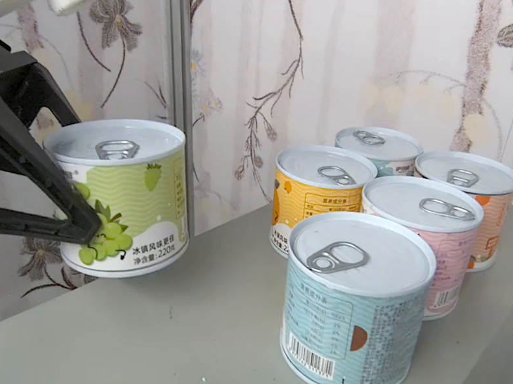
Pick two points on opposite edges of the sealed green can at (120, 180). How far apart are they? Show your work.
Real size ≈ 9.0 cm
Edge pixels: (112, 119), (133, 276)
Size in the image = √((133 - 112)² + (276 - 119)²) = 158 px
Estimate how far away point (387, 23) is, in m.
0.590
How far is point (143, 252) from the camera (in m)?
0.240
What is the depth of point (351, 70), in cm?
64.4
